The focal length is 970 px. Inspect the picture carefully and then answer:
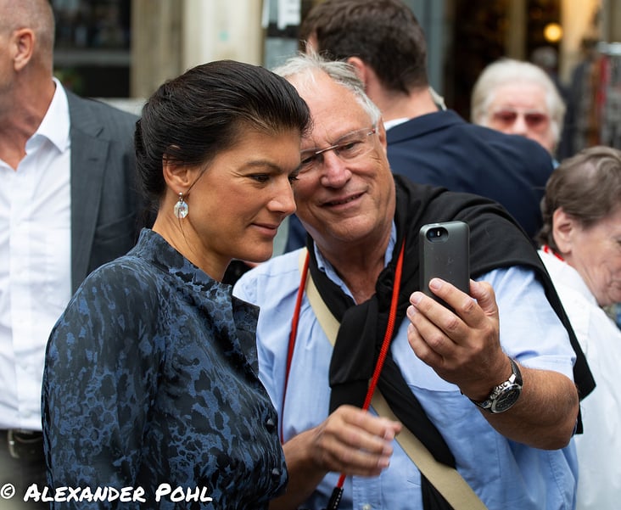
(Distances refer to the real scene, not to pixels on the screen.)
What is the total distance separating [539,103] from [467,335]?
3.64m

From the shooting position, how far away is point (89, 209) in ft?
11.6

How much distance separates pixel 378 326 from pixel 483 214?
0.43 meters

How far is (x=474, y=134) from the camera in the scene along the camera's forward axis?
3828mm

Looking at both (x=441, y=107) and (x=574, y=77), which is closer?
(x=441, y=107)

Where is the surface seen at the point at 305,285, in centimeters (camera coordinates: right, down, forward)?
(-1, 9, 287)

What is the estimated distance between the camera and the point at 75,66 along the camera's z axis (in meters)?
10.3

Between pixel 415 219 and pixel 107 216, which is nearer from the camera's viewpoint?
pixel 415 219

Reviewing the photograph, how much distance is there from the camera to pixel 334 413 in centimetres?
212

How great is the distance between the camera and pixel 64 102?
12.3 feet

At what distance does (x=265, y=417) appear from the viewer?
7.07 feet

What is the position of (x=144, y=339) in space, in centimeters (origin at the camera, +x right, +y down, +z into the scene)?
(-32, 16, 190)

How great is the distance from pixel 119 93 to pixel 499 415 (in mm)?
8753

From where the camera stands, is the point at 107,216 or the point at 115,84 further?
the point at 115,84

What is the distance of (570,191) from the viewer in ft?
11.0

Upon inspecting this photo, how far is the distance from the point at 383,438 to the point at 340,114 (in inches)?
42.9

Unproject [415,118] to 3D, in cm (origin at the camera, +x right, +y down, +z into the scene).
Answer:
(41, -54, 383)

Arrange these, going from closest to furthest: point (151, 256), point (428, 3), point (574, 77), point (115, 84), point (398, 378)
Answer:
point (151, 256) → point (398, 378) → point (428, 3) → point (574, 77) → point (115, 84)

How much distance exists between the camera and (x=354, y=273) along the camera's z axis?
9.32ft

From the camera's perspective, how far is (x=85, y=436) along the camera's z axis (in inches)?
72.0

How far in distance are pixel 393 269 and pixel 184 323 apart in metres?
0.84

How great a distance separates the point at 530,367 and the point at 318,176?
796 mm

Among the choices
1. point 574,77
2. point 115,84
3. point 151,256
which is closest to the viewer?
point 151,256
